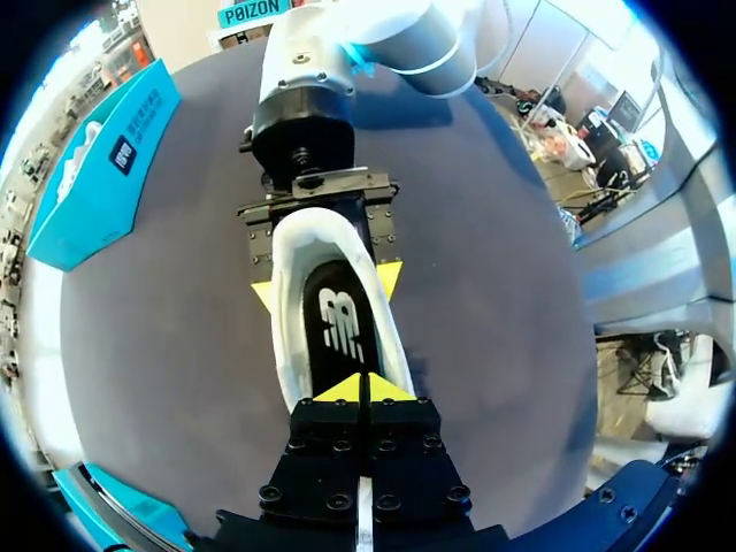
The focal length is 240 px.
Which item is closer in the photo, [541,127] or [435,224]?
[435,224]

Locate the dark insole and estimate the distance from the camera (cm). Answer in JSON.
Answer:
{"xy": [336, 316], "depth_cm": 18.5}

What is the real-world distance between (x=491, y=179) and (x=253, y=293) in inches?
12.68

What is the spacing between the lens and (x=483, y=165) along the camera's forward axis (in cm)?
28.2

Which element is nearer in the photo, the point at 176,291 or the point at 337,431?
the point at 337,431

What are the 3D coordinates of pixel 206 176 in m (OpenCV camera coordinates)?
(-0.216, -0.142, 0.254)

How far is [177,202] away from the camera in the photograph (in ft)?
0.80

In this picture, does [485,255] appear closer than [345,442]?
No

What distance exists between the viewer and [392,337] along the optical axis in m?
0.13

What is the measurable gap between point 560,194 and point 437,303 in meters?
1.82

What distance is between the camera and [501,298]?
0.24 m

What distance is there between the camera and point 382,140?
0.28m

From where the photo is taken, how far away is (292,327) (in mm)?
144

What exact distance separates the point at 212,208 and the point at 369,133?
223mm

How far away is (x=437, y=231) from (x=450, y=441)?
0.22m

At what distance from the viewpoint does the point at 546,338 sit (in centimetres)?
22.8

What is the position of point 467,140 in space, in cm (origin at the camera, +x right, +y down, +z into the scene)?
(14.9, -20.7, 29.2)

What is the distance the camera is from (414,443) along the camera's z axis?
0.221ft
